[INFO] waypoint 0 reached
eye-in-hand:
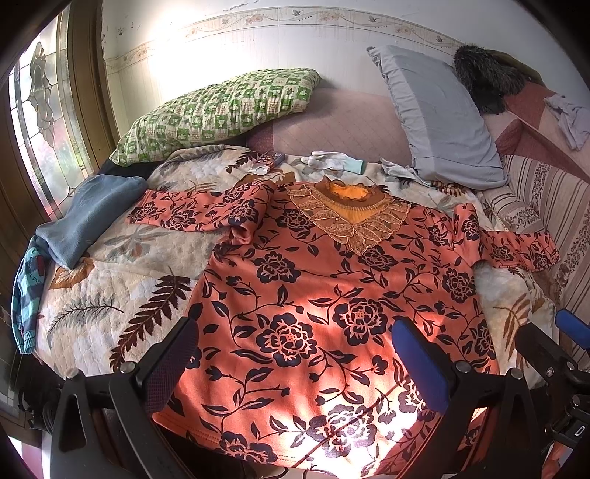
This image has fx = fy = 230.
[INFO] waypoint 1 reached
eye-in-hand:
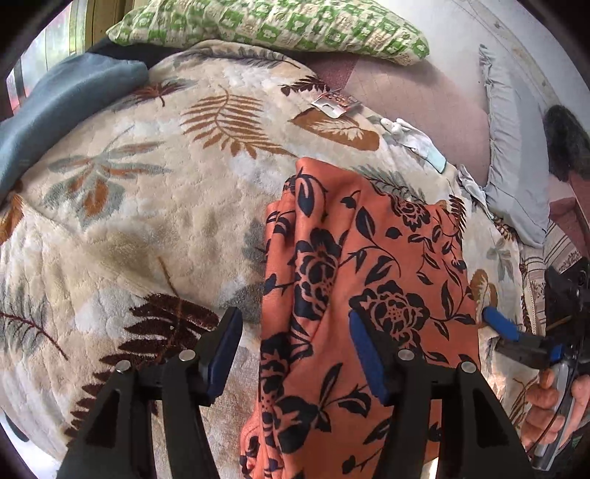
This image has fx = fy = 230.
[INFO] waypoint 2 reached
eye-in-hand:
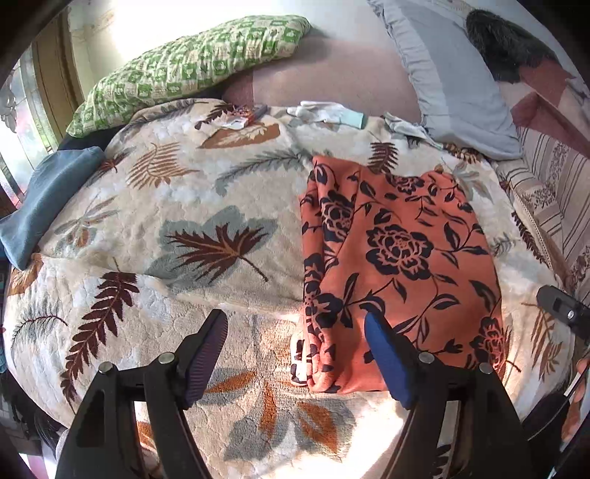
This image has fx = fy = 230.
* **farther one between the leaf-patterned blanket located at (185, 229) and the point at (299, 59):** the point at (299, 59)
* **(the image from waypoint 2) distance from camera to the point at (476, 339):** 0.156 m
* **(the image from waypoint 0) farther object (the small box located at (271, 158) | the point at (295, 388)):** the small box located at (271, 158)
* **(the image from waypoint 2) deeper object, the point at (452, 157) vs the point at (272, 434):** the point at (452, 157)
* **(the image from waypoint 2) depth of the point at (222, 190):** 0.308 m
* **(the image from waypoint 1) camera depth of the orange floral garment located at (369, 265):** 0.161 m
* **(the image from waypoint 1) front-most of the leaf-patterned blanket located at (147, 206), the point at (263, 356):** the point at (263, 356)
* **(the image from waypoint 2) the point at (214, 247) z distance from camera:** 0.253 m
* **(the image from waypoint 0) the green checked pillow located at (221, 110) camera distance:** 0.530 m
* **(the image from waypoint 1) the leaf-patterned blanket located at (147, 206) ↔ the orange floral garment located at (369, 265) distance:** 0.191 m
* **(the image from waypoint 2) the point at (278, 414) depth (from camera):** 0.157 m
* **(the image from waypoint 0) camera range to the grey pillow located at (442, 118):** 0.472 m
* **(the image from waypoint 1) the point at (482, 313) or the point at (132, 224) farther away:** the point at (482, 313)
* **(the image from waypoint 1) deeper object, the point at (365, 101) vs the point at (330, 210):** the point at (365, 101)
